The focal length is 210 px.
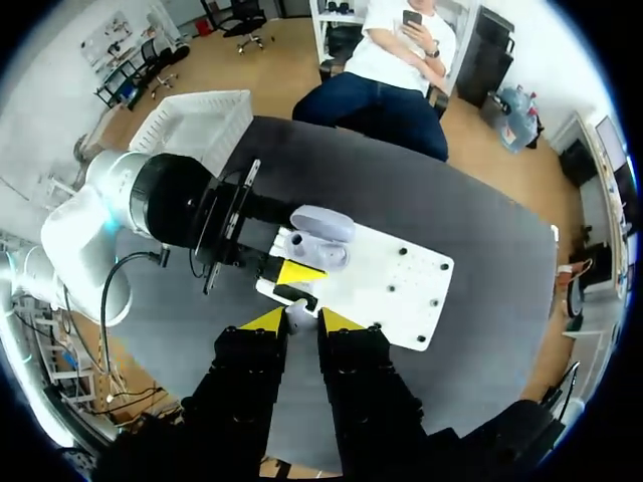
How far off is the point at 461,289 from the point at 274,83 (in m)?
2.050

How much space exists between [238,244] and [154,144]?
577 mm

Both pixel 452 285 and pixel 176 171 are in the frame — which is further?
pixel 452 285

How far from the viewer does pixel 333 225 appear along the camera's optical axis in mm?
146

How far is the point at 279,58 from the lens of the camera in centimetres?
171.9

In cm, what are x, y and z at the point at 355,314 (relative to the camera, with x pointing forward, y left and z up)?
(30.2, -6.9, -12.3)

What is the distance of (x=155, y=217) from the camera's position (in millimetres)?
117

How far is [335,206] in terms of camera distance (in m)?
0.358

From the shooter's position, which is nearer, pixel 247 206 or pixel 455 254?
pixel 247 206

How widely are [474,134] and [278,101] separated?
1652 mm

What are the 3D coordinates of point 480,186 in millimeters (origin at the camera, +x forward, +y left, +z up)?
(333, -360, 101)

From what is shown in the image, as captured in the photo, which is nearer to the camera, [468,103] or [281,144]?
[281,144]

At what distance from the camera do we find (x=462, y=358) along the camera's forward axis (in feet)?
0.834

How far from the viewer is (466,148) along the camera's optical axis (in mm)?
1179

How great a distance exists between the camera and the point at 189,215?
146 millimetres

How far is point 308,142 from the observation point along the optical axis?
1.318 ft

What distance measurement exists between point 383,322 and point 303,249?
217mm

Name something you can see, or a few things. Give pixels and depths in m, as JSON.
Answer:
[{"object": "earbud", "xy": [299, 310], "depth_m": 0.106}]
